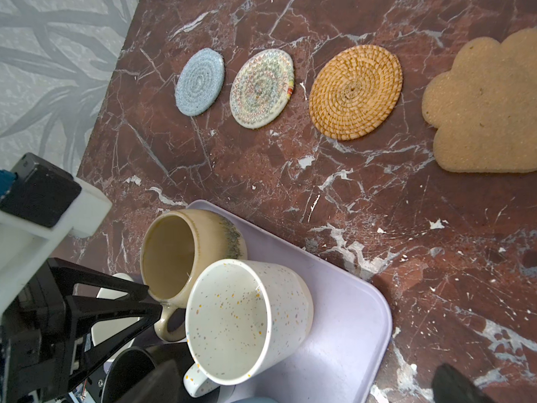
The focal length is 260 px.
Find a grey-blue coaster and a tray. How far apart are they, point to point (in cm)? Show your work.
Grey-blue coaster: at (200, 81), depth: about 41.6 cm
Tray: at (319, 384), depth: about 25.7 cm
Difference in the image plane: about 40.7 cm
Depth difference = 41.6 - 25.7 = 15.9 cm
Total distance = sqrt(difference in the image plane^2 + depth difference^2) = sqrt(40.7^2 + 15.9^2) = 43.7 cm
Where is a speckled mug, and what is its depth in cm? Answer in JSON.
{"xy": [251, 303], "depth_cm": 29.7}
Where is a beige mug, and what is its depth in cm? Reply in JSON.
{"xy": [169, 268], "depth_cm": 29.5}
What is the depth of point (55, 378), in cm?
16.8
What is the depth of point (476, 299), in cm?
21.6
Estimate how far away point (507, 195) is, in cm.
21.8
